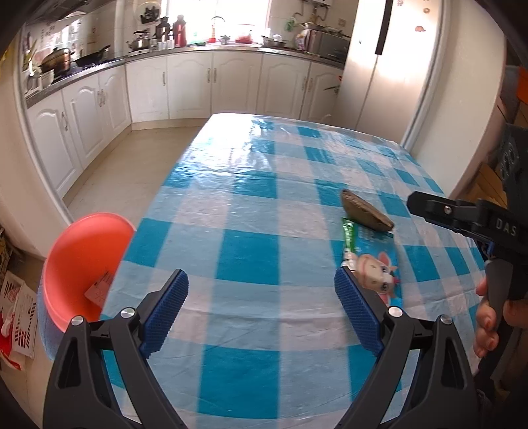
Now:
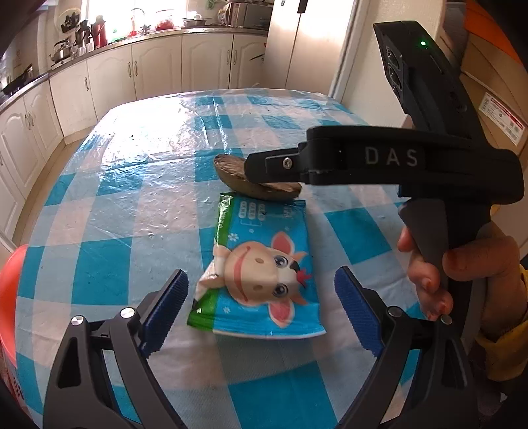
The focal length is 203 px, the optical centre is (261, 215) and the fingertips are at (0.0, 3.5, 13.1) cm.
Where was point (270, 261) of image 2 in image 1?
[379, 268]
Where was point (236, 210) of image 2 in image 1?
[357, 232]
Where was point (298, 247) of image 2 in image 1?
[393, 262]
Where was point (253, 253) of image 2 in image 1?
[370, 261]
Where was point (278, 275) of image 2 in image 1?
[383, 277]
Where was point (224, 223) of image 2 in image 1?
[351, 239]
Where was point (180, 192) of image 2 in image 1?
[311, 209]
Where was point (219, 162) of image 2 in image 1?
[346, 195]
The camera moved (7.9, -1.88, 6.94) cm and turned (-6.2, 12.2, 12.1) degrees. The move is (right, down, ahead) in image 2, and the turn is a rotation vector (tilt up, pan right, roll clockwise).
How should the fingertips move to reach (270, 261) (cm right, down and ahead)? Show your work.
Same point in image 1: (379, 268)
Lens distortion: too large to triangulate
Depth ≈ 12.8 cm
Right of the camera = (x - centre x) · depth / focal length = (270 - 261) · 12.8 / 203 = 0.6 cm
Down from the camera = (y - centre y) · depth / focal length = (261 - 215) · 12.8 / 203 = 2.9 cm
Offset = (right, down, depth) - fingertips = (0.6, 2.9, 12.8) - (0.0, 3.5, 13.1) = (0.6, -0.6, -0.3) cm
If I closed now, would that point be between the fingertips? yes
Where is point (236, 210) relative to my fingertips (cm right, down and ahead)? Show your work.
Same point in image 1: (357, 232)
Lens distortion: too large to triangulate
Depth ≈ 15.5 cm
Right of the camera = (x - centre x) · depth / focal length = (236 - 261) · 15.5 / 203 = -1.9 cm
Down from the camera = (y - centre y) · depth / focal length = (210 - 215) · 15.5 / 203 = -0.4 cm
Offset = (right, down, depth) - fingertips = (-1.9, -0.4, 15.5) - (0.0, 3.5, 13.1) = (-1.9, -3.9, 2.4) cm
If I closed now, would that point be between the fingertips? no
